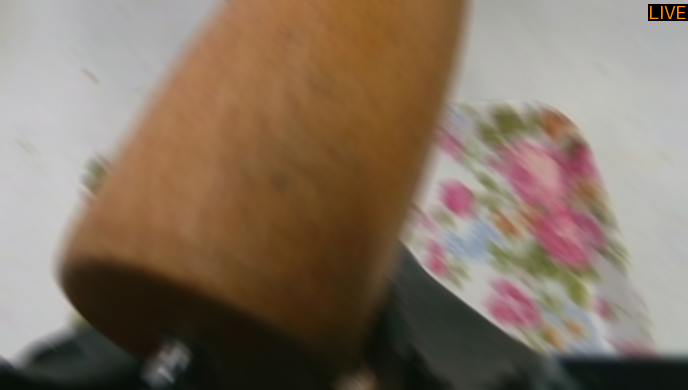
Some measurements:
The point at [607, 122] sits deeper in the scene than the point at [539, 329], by 0.046 metres.
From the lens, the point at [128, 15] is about 0.334 metres away.
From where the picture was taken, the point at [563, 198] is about 0.287 metres away.
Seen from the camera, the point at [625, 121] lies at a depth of 0.307 metres.
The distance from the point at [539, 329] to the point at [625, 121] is 0.114 metres.
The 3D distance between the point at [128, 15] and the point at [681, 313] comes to 0.294 metres.
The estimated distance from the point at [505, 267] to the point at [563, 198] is 0.044 metres.
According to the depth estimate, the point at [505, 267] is 0.272 metres from the camera.
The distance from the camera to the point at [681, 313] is 0.265 metres.
